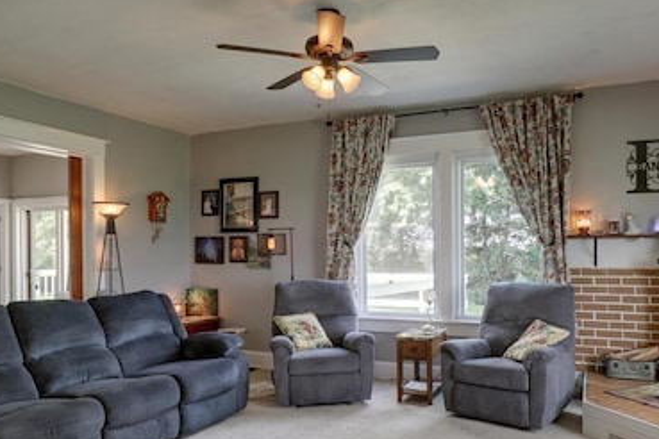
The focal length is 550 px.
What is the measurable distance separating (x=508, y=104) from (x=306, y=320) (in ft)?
8.89

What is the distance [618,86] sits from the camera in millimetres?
4720

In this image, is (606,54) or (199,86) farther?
(199,86)

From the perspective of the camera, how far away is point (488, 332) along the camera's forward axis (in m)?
4.59

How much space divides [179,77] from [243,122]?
1548mm

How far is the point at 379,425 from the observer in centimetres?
405

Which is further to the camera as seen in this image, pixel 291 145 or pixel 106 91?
pixel 291 145

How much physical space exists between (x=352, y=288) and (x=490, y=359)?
1805 millimetres

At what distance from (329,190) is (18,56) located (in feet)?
9.45

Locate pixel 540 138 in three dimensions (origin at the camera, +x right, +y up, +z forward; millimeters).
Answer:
(1899, 722, 4888)

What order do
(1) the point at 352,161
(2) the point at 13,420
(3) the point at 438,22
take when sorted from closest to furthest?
(2) the point at 13,420
(3) the point at 438,22
(1) the point at 352,161

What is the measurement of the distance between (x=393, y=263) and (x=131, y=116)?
3.15 m

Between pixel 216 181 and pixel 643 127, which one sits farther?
pixel 216 181

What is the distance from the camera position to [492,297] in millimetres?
4733

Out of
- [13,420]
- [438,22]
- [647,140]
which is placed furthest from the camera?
[647,140]

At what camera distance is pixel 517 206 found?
5100mm

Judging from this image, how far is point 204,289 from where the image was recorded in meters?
6.63

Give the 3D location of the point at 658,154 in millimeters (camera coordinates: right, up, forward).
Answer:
(2805, 552, 4551)

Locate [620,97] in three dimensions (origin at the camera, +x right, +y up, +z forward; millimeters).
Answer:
(2543, 1060, 4716)

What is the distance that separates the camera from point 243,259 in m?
6.45

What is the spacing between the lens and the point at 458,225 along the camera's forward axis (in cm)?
538

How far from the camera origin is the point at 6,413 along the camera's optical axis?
3045 mm

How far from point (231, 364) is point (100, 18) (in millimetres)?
2564
